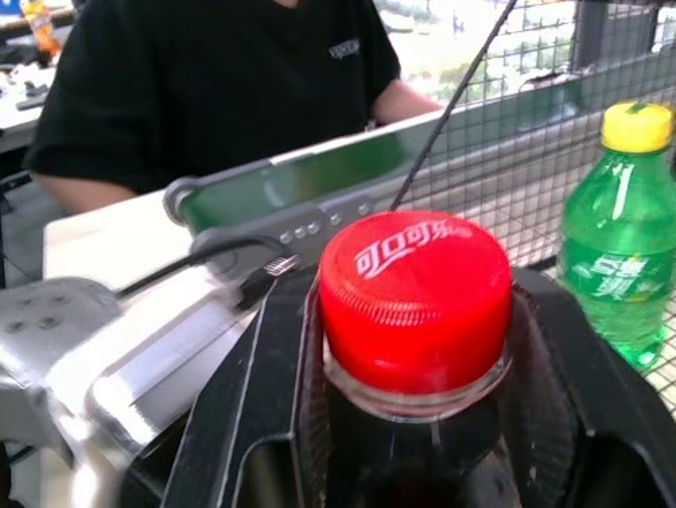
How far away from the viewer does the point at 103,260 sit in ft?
1.671

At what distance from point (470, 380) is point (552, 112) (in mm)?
454

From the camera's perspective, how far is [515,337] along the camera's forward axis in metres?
0.079

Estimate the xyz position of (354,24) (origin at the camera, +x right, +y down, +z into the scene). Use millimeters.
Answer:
(27, -365, 843)

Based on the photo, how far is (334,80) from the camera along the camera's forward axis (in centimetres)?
83.9

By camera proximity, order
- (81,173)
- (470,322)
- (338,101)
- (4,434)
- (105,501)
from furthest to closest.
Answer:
(338,101), (81,173), (4,434), (105,501), (470,322)

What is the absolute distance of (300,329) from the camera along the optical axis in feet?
0.242

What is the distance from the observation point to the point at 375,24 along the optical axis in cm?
89.4

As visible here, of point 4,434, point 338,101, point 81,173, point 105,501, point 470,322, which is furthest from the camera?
point 338,101

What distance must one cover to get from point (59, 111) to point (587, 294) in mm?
664

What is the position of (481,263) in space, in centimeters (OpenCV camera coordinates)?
(2.1, 0.1, 7.7)

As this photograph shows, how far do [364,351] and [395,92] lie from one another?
96.4 centimetres

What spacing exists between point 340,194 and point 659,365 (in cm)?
23.7

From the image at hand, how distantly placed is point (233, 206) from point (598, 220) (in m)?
0.260

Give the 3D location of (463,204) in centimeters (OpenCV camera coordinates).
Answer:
(10.9, -4.4, 45.9)

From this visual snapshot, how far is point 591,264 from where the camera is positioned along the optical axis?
25.4 centimetres

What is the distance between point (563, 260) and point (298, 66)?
0.611 metres

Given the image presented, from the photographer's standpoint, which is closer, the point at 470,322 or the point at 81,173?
the point at 470,322

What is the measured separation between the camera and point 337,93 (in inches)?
33.41

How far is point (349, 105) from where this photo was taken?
0.879m

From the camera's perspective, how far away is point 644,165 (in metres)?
0.234

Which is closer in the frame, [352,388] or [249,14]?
[352,388]

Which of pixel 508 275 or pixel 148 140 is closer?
pixel 508 275
